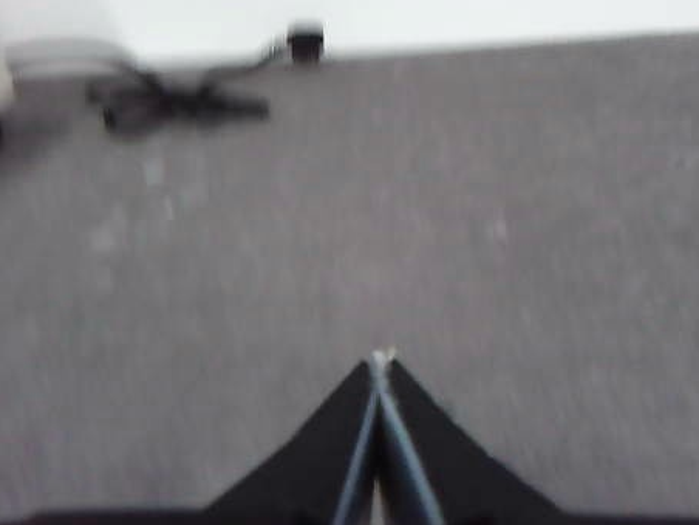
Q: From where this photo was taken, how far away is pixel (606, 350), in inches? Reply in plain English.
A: Pixel (606, 350) is at a depth of 12.4 in.
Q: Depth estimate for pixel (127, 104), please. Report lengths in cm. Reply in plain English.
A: Seen from the camera, pixel (127, 104) lies at a depth of 57.7 cm.
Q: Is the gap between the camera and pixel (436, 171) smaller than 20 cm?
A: Nope.
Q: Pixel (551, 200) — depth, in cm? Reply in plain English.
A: From the viewpoint of this photo, pixel (551, 200) is 43.1 cm away.
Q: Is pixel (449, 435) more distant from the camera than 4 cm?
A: Yep.
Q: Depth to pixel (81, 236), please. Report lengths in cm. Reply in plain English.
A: From where the picture was taken, pixel (81, 236) is about 42.7 cm away.
